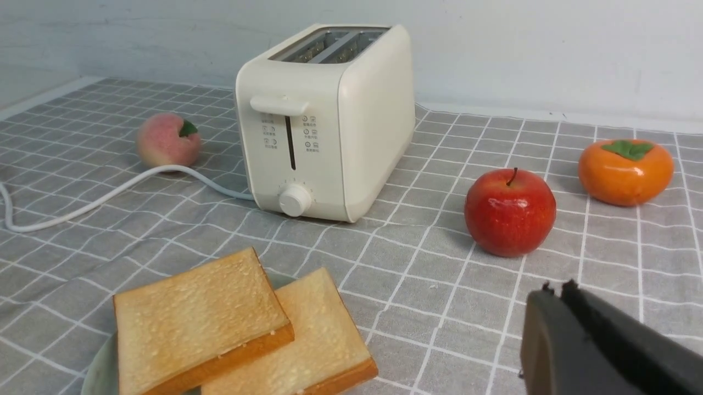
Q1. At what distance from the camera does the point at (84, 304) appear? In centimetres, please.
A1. approx. 44.7 cm

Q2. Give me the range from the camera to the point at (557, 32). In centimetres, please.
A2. approx. 67.4 cm

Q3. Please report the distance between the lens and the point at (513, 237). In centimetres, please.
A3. approx. 43.6 cm

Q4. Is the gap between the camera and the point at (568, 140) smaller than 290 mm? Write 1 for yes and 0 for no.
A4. 0

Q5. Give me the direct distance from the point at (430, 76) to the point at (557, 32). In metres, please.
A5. approx. 0.191 m

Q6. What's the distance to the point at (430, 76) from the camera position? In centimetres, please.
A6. approx. 78.1 cm

